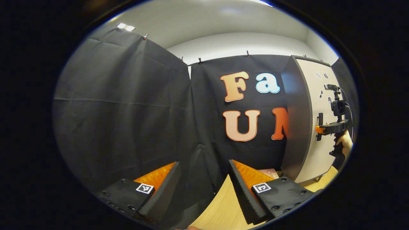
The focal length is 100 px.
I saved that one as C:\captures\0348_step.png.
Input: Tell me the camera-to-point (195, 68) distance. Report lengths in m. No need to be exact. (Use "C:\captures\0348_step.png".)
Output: 1.07 metres
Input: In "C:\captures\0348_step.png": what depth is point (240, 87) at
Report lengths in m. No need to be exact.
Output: 0.90 metres
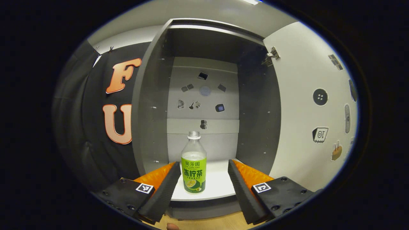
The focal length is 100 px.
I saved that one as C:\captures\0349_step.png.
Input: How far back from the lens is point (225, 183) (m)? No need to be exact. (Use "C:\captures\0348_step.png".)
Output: 0.65 metres
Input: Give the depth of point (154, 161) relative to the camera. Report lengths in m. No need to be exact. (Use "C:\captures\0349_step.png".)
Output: 0.23 metres
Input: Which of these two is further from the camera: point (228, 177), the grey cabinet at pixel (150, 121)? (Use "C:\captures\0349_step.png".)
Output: point (228, 177)
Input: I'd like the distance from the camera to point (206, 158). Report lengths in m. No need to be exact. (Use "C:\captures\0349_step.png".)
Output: 0.23 metres
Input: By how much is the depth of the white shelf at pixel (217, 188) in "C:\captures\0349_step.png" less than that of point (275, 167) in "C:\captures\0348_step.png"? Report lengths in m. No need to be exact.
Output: 0.44 metres
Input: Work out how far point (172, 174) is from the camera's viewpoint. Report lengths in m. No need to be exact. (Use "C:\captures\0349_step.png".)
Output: 0.11 metres
